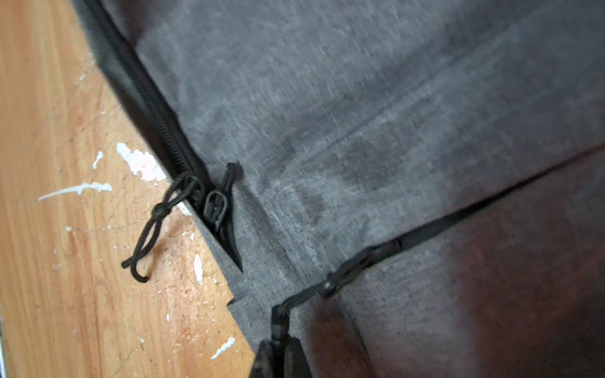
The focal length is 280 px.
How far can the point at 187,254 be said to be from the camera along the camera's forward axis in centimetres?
16.2

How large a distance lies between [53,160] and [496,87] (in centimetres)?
22.6

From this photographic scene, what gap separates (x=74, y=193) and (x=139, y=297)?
73 millimetres

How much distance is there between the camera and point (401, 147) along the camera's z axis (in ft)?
0.314

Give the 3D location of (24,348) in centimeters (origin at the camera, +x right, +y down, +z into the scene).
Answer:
(-18.4, 9.9, 16.9)

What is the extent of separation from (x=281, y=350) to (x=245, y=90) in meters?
0.090

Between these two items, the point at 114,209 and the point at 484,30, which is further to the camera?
the point at 114,209

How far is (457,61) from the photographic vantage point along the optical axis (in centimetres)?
9.3

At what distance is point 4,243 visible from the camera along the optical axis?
0.546ft

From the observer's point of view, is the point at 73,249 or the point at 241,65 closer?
the point at 241,65

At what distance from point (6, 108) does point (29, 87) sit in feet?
0.069

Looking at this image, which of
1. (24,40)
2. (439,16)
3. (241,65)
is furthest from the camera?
(24,40)

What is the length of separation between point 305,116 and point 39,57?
0.590 feet

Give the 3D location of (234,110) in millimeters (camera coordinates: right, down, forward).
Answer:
(-30, -32, 121)

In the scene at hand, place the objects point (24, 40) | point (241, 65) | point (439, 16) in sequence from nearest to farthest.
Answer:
point (439, 16) → point (241, 65) → point (24, 40)

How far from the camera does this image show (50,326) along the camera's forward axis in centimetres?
16.7

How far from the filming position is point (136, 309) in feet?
0.539

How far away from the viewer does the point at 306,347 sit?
0.120 metres

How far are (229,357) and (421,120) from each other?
157mm

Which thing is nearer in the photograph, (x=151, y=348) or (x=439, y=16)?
(x=439, y=16)

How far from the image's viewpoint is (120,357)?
0.166 metres

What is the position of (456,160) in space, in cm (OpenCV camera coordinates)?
(4.7, -0.8, 9.1)

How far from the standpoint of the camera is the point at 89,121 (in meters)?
0.161
